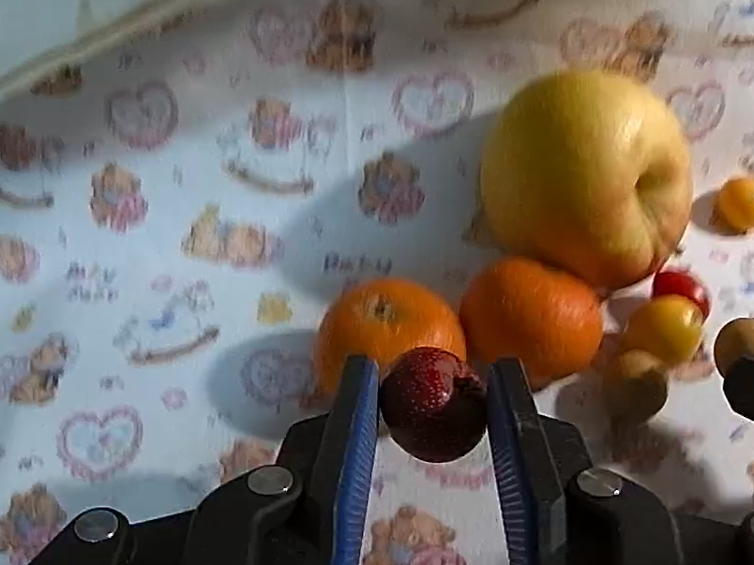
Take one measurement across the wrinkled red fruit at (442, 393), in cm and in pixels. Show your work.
True span: about 2.3 cm
Endpoints: (402, 447), (465, 363)
Span in the image = sqrt((465 - 402)^2 + (447 - 363)^2) = 105 px
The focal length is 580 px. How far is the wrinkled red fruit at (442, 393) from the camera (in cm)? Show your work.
Depth = focal length * true span / span in the image = 580 * 2.3 / 105 = 12.7 cm
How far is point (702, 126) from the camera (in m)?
0.27
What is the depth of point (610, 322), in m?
0.23
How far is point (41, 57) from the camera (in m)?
0.14
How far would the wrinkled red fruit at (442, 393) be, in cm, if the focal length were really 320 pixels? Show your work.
Depth = focal length * true span / span in the image = 320 * 2.3 / 105 = 7.0 cm
